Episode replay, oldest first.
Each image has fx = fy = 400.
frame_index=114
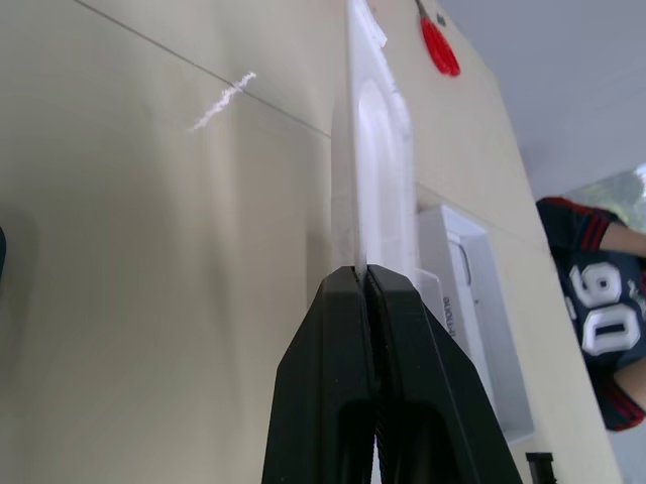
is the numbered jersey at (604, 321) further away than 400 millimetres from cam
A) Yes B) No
A
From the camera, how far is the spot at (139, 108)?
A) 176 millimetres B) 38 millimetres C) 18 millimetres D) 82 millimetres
A
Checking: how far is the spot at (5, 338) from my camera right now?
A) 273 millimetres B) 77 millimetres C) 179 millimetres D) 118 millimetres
D
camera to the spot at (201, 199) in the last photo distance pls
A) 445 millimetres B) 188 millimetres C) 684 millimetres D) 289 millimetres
B
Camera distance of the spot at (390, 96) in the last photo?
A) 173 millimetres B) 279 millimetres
A
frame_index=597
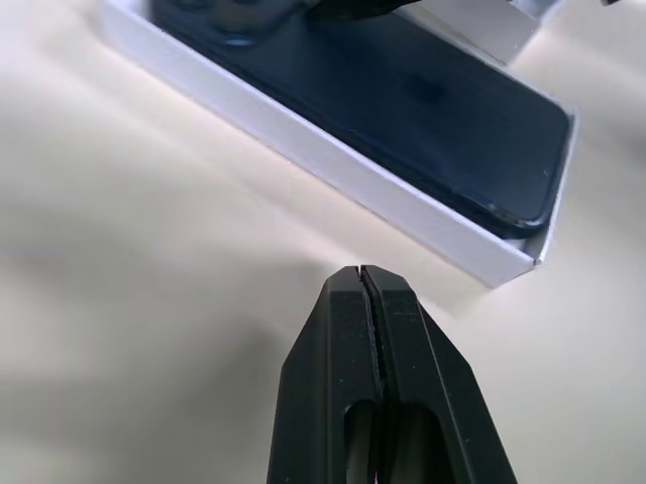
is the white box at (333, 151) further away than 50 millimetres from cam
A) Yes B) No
A
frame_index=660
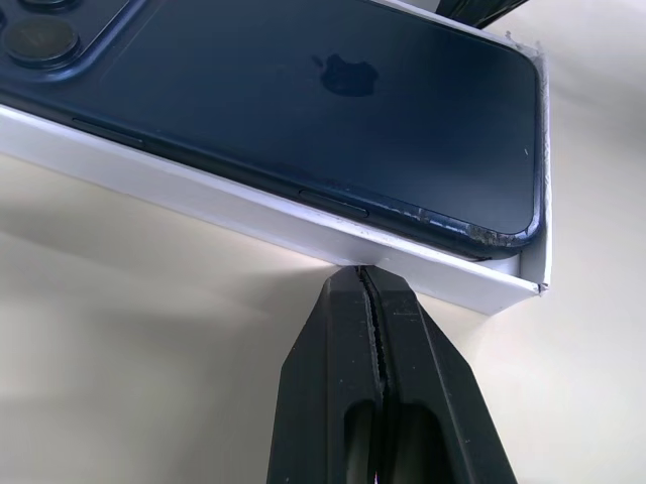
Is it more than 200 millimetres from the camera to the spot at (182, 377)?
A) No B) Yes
A
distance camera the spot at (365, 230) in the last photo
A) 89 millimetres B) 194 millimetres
A
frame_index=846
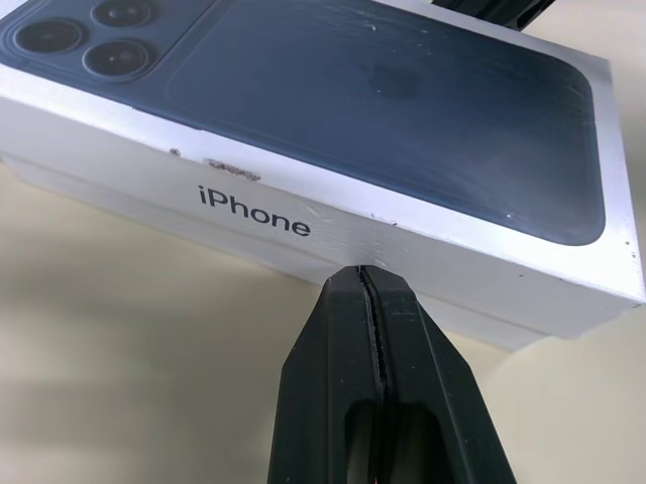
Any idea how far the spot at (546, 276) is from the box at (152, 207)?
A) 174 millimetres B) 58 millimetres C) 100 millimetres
C
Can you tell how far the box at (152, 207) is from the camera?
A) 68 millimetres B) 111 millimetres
B
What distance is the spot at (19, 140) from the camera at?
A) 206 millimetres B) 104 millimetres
B
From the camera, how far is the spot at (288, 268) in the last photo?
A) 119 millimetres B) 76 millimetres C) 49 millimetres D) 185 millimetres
A
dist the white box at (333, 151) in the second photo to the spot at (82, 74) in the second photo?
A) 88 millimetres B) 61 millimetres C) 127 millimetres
A
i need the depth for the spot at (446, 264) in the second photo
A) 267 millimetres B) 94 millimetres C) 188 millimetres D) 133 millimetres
D
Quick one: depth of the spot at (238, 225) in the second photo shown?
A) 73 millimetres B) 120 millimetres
B
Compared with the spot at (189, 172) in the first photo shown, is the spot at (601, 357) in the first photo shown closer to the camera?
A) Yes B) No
B
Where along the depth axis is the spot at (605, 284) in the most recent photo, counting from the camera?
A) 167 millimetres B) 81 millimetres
B
